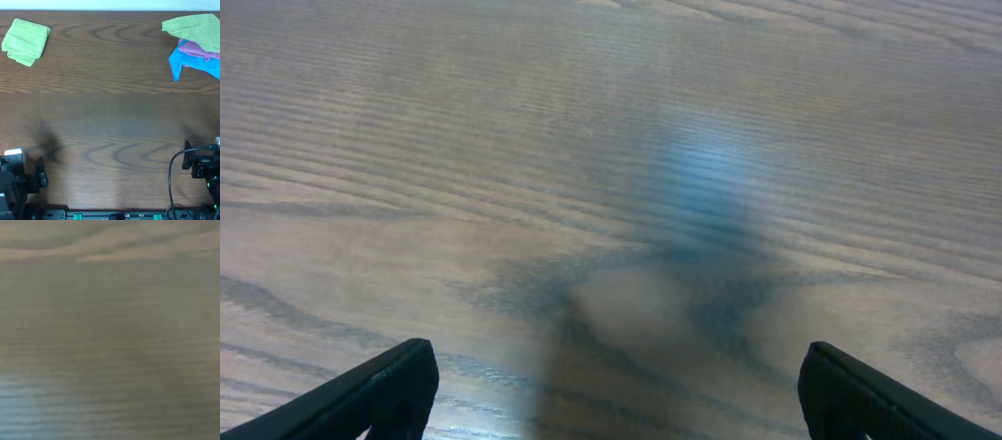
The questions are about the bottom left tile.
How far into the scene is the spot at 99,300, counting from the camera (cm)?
29.1 cm.
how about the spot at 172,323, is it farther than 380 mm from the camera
No.
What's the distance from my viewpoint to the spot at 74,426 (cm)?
23.3 cm.
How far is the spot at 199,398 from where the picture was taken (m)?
0.257 m.
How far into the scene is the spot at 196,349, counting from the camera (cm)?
27.7 cm.
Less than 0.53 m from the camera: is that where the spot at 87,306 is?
Yes.
